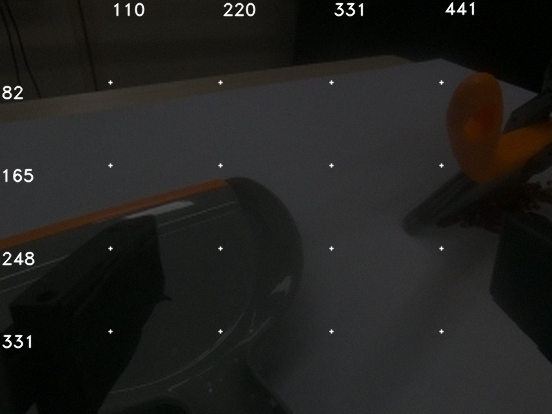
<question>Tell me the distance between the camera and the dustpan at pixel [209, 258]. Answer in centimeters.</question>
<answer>22.0 centimeters</answer>
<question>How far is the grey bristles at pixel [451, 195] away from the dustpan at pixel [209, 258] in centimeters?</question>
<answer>16.5 centimeters</answer>
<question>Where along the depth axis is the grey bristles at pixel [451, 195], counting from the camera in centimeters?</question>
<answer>25.0 centimeters</answer>
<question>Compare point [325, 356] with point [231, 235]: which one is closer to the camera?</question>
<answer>point [325, 356]</answer>
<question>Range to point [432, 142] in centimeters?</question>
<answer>37.6 centimeters</answer>
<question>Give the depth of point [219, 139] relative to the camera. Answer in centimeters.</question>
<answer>34.0 centimeters</answer>
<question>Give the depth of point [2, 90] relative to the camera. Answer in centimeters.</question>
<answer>116.5 centimeters</answer>
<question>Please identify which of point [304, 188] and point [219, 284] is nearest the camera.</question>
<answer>point [219, 284]</answer>
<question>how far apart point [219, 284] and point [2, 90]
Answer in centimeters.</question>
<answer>131.0 centimeters</answer>
